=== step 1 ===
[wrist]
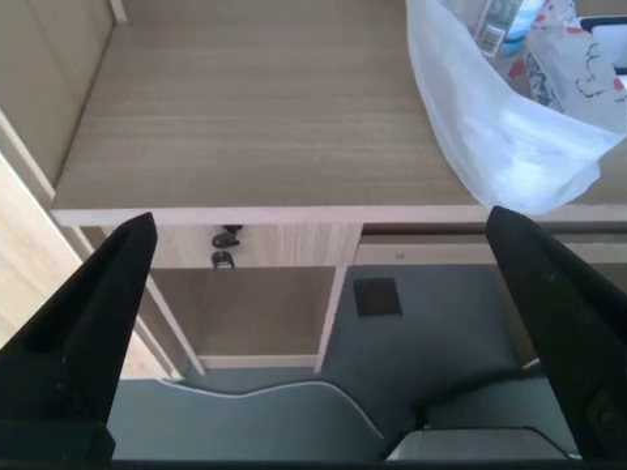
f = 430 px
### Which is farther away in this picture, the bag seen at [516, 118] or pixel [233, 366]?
pixel [233, 366]

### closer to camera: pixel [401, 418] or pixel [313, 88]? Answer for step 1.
pixel [313, 88]

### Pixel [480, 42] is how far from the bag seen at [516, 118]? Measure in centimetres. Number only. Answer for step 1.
19.8

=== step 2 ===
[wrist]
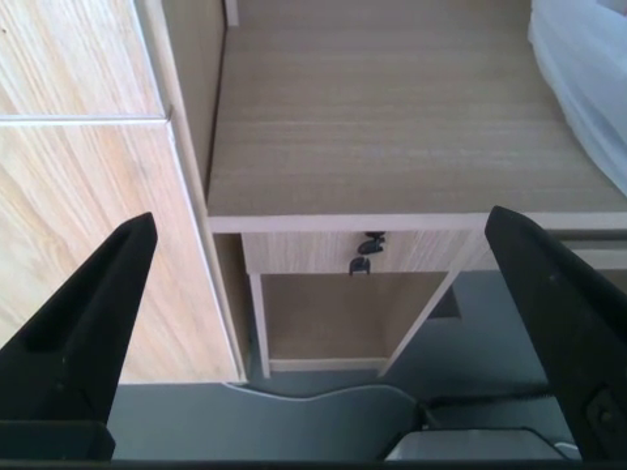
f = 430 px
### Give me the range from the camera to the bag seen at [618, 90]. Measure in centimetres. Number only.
43.1

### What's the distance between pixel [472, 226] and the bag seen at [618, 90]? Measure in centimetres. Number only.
18.2

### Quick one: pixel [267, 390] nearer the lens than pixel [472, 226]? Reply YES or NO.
NO

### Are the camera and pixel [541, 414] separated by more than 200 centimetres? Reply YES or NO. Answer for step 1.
NO

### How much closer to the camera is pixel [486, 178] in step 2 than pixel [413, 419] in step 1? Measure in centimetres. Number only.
53.9

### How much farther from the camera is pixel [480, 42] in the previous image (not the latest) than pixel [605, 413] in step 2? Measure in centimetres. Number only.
42.2

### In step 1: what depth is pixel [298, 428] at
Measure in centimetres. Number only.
96.9

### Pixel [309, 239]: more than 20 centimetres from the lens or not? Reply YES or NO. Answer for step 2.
YES

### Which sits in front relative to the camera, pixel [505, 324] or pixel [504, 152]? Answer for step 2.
pixel [504, 152]

